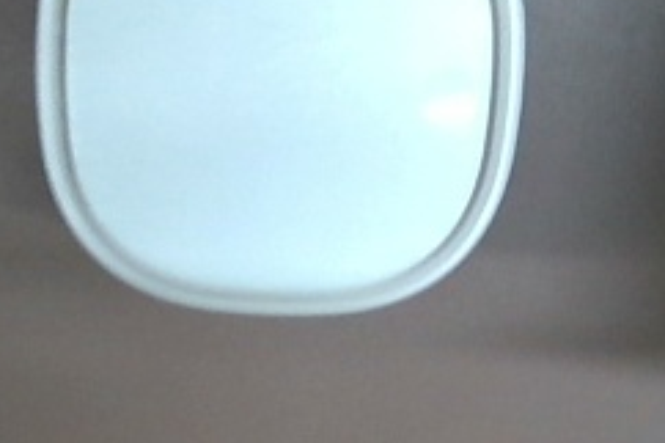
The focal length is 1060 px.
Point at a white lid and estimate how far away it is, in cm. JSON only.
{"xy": [281, 12], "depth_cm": 28.3}
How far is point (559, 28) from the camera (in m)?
0.418
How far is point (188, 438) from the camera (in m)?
0.465
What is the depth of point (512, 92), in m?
0.294
